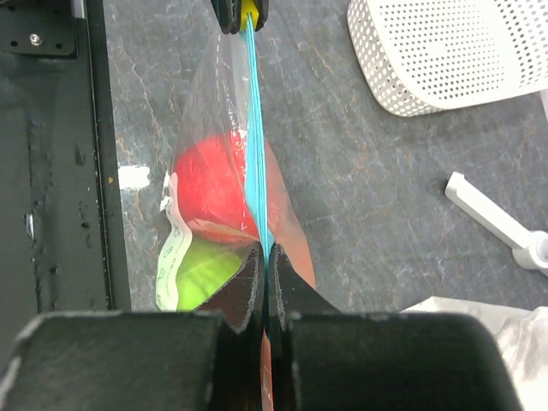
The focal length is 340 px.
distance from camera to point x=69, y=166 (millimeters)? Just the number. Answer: 346
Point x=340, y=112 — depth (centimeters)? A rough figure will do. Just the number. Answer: 46
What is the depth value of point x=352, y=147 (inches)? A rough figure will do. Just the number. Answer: 18
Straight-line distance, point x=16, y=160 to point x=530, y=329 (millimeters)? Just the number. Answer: 450
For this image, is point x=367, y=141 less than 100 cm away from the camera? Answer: Yes
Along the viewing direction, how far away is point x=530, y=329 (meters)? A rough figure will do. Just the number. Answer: 0.20
